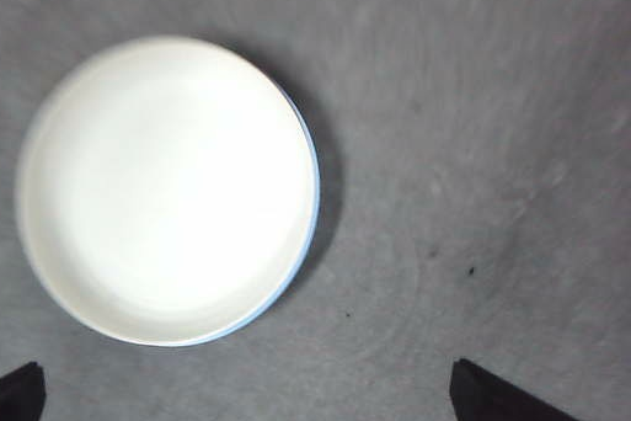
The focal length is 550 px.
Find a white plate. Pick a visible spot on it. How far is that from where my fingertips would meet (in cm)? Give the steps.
Where the fingertips would meet: at (251, 379), depth ≈ 12.3 cm
White plate: at (166, 190), depth ≈ 38.9 cm
Ahead = object depth - fingertip depth = 38.9 - 12.3 = 26.6 cm
Right of the fingertips ≈ -5.8 cm
Down from the fingertips ≈ -6.9 cm
Total distance = sqrt(ahead^2 + right^2 + down^2) = sqrt(26.6^2 + (-5.8)^2 + (-6.9)^2) = 28.1 cm
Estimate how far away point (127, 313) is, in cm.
37.8
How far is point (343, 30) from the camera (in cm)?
37.8
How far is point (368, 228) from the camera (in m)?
0.355
